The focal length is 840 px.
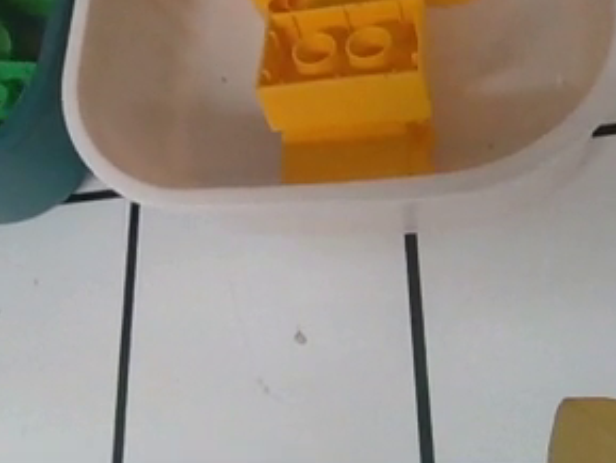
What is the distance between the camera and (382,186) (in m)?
0.21

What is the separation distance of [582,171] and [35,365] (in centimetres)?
19.5

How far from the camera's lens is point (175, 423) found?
10.91 inches

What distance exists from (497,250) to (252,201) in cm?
8.6

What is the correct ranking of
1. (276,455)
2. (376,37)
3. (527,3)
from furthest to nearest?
(527,3), (276,455), (376,37)

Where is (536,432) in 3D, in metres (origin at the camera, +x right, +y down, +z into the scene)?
(0.062, 0.055, 0.249)

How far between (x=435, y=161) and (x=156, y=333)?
0.11 m

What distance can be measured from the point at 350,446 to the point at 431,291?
0.173 ft

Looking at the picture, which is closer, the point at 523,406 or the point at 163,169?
the point at 523,406

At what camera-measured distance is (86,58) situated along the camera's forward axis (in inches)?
10.06

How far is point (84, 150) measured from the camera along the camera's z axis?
24.1 cm

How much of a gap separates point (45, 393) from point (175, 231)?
72 mm

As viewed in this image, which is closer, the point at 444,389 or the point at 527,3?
the point at 444,389

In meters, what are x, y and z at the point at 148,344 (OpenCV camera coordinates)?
(-0.055, 0.038, 0.289)

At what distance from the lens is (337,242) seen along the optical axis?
0.28 meters

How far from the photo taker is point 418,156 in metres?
0.25

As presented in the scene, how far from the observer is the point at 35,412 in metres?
0.29

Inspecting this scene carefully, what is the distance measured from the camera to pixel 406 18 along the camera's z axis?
0.813ft

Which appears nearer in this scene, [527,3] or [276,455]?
[276,455]

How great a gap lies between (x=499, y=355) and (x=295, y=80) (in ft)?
0.33

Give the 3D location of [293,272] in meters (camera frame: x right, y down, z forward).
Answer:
(-0.005, 0.013, 0.283)

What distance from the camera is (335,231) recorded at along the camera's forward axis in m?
0.28

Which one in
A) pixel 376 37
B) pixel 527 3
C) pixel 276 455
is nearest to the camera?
pixel 376 37
